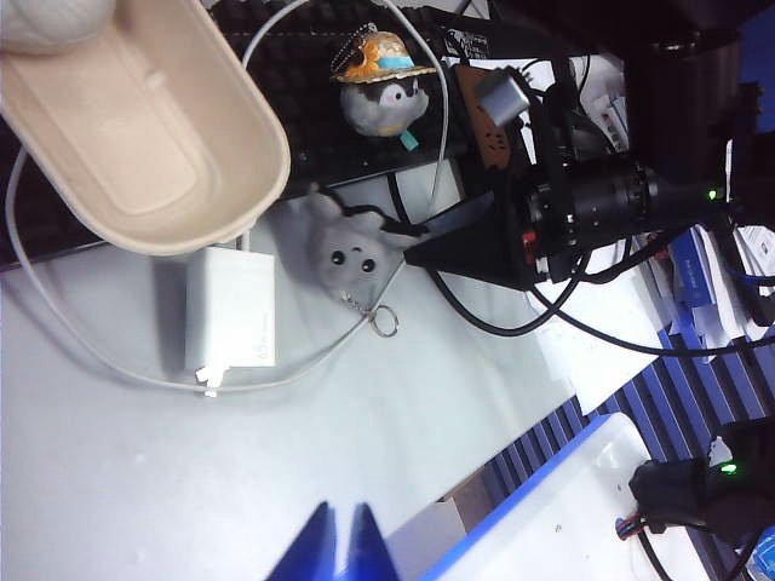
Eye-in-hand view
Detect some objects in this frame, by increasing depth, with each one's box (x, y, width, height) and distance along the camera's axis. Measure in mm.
- beige plastic container: [0, 0, 289, 255], 299 mm
- white power adapter: [185, 247, 90, 140], 307 mm
- penguin plush keychain: [331, 23, 104, 127], 376 mm
- gray plush keychain: [340, 77, 89, 60], 380 mm
- black keyboard: [211, 0, 258, 197], 384 mm
- gray plush keychain: [305, 190, 118, 146], 384 mm
- white paper sheet: [535, 247, 125, 167], 586 mm

